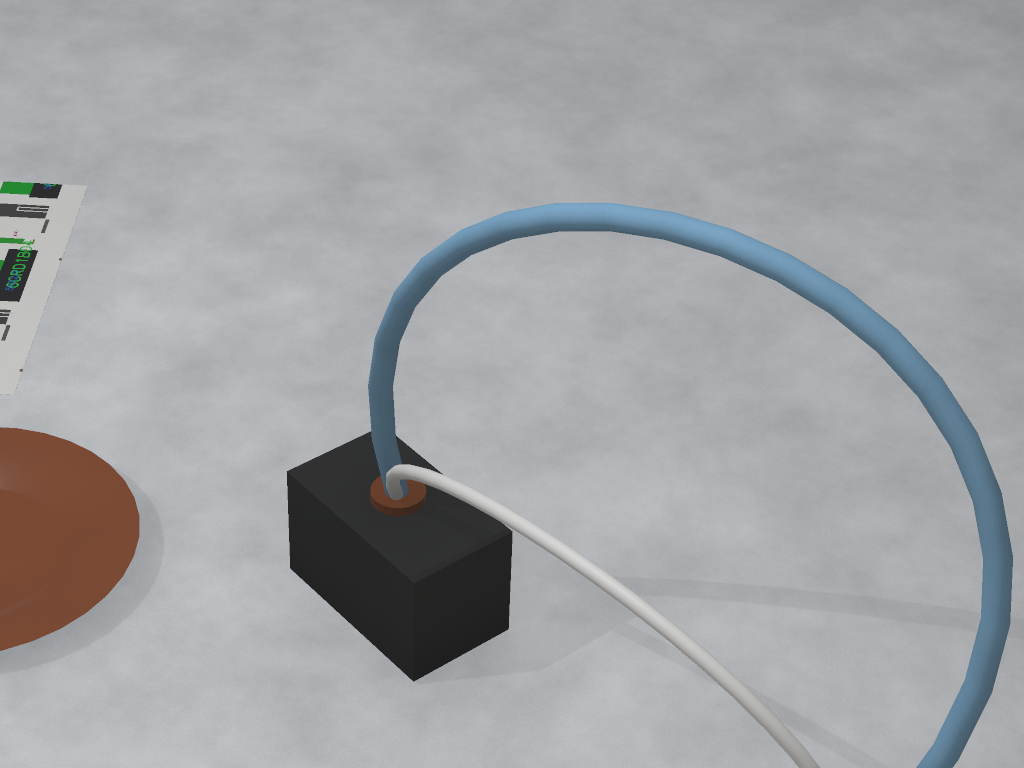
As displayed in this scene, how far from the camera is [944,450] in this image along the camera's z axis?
1.272 meters

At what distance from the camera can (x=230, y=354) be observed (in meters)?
1.320

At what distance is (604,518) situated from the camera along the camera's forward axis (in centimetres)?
121.9

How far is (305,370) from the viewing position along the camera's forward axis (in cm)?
131.1

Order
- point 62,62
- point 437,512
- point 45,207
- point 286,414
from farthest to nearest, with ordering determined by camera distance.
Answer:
point 62,62 → point 45,207 → point 286,414 → point 437,512

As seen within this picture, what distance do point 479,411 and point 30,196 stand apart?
0.342 m

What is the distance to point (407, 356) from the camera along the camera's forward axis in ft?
4.344

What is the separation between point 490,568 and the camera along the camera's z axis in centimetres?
111.3

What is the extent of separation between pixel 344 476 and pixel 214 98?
1.569 ft

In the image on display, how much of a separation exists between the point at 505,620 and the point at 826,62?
0.606 m

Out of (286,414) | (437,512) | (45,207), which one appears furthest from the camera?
(45,207)

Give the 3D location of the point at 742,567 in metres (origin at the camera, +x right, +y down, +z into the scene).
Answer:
(0.117, 0.093, 1.193)

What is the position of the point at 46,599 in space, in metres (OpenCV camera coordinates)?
(-0.226, 0.105, 1.144)

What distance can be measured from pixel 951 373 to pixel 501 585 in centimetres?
33.9

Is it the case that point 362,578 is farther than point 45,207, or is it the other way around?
point 45,207

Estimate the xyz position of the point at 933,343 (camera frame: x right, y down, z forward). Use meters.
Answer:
(0.241, -0.023, 1.349)

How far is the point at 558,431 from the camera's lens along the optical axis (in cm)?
127.5

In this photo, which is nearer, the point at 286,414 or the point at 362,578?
the point at 362,578

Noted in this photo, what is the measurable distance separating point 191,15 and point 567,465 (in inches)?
21.18

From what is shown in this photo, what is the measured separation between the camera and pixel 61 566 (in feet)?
3.841

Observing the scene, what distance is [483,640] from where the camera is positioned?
1139mm

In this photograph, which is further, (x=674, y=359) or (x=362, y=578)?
(x=674, y=359)

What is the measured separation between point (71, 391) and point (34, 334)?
5.8 cm
